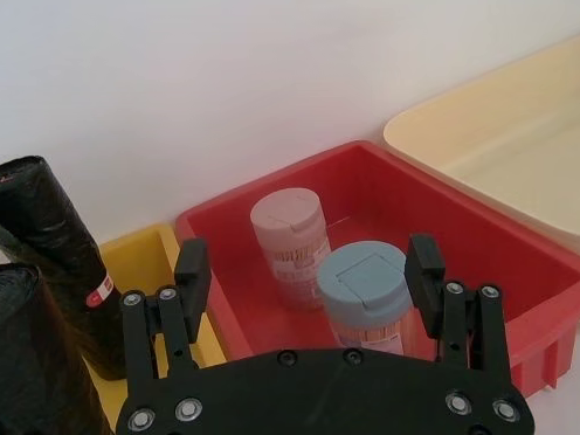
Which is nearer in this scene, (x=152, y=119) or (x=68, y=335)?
(x=68, y=335)

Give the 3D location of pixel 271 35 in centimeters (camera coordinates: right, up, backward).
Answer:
(-1.4, 14.0, -35.0)

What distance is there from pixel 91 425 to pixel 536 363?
0.21m

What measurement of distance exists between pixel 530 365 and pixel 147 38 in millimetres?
308

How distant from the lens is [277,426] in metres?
0.11

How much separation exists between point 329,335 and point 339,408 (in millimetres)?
209

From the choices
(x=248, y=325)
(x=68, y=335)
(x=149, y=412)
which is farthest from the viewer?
(x=248, y=325)

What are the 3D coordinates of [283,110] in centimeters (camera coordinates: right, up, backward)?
(-0.5, 8.8, -37.8)

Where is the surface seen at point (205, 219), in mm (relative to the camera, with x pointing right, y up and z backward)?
(-68, -1, -371)

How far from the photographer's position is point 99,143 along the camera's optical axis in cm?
33.1

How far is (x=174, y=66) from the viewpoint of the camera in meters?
0.33

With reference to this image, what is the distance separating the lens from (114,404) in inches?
11.85

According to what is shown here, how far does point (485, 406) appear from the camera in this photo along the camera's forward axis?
4.30 inches

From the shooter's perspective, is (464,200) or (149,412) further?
(464,200)

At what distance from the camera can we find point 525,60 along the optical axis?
1.461ft

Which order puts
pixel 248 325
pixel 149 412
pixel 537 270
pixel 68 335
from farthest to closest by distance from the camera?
pixel 248 325
pixel 537 270
pixel 68 335
pixel 149 412

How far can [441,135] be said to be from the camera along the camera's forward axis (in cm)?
43.0

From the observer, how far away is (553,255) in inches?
9.31

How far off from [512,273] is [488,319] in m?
0.14

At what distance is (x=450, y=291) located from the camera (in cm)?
14.9

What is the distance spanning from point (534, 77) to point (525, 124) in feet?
0.15

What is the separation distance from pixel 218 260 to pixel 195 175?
72 millimetres

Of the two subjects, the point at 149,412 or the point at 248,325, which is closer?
the point at 149,412
